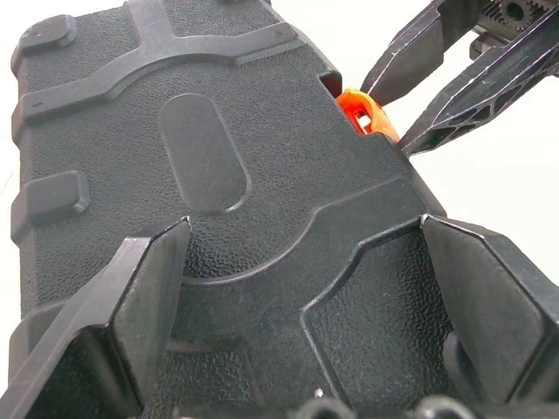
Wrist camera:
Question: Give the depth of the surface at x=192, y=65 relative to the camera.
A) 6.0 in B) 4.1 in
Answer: A)

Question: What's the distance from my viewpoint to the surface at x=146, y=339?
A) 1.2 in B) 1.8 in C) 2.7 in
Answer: C)

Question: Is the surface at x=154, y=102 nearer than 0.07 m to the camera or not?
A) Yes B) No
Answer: B)

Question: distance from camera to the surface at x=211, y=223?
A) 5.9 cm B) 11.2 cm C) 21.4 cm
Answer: B)

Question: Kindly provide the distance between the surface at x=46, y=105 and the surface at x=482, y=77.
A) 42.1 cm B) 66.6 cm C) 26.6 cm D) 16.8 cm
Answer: D)

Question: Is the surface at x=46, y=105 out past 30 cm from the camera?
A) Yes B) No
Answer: B)

